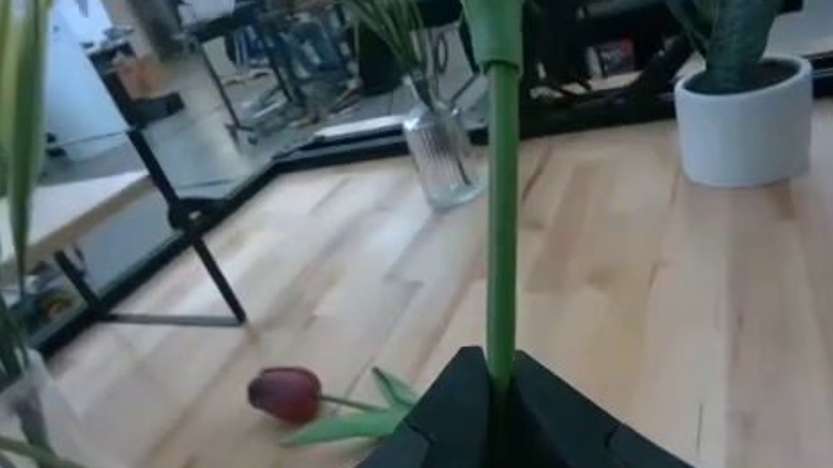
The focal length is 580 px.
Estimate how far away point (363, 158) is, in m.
0.785
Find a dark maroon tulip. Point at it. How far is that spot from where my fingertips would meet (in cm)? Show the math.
Where the fingertips would meet: pixel (495, 375), depth ≈ 11.0 cm
Dark maroon tulip: pixel (286, 384), depth ≈ 37.2 cm
Ahead = object depth − fingertip depth = 37.2 − 11.0 = 26.2 cm
Right of the fingertips ≈ -10.9 cm
Down from the fingertips ≈ 5.2 cm
Distance = √(ahead² + right² + down²) = √(26.2² + (-10.9)² + 5.2²) = 28.8 cm
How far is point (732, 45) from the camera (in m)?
0.411
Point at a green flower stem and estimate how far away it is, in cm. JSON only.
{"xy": [501, 72], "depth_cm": 9.7}
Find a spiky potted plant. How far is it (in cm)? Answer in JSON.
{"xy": [744, 100], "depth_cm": 41.6}
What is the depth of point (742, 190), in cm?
45.0
